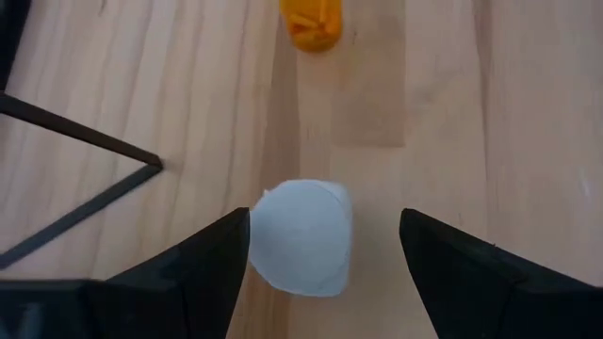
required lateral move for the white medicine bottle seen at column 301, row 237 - left
